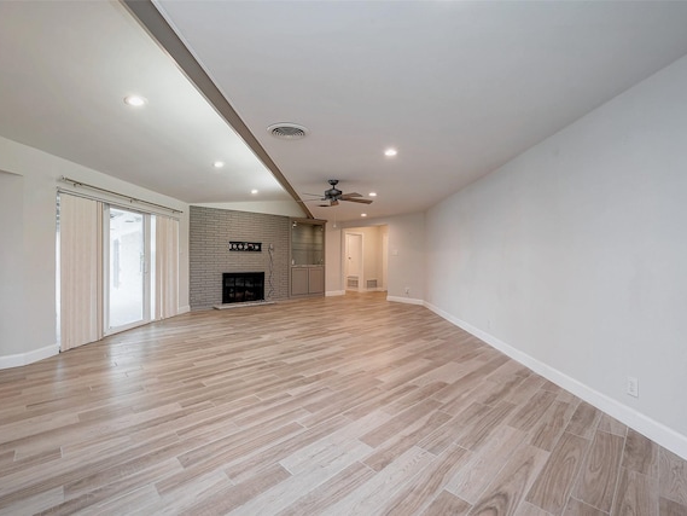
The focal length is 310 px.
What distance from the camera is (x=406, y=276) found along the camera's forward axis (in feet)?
27.6

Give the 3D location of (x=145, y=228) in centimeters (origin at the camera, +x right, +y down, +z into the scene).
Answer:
(-368, -54, 553)

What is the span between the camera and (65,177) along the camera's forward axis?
3728 mm

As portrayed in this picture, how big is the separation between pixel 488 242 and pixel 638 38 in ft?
9.61

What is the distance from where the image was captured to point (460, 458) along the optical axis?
1.88 m

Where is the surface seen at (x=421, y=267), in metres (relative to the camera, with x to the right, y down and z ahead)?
(2.03, 0.25, 8.10)

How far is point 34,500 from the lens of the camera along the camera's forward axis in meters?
1.46

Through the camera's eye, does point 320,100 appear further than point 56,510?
Yes

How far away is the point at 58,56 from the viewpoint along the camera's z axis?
187 centimetres

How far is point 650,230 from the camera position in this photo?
2.20m

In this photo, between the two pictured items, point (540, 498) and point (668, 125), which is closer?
point (540, 498)

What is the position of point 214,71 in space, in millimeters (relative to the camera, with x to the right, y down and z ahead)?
(-856, -1226, 1987)

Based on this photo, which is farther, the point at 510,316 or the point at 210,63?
the point at 510,316

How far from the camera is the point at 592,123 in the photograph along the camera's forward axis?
105 inches

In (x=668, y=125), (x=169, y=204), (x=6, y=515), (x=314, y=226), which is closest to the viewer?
(x=6, y=515)

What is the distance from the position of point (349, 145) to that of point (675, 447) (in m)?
3.38

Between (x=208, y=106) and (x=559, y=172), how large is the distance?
335 centimetres

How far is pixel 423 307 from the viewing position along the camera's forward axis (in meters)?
7.67

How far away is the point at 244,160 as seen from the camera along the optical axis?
412cm

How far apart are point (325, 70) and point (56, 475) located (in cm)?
286

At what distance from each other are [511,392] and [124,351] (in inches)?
176

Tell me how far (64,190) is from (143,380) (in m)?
2.70

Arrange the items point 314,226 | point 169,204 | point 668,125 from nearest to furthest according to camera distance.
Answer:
point 668,125 < point 169,204 < point 314,226
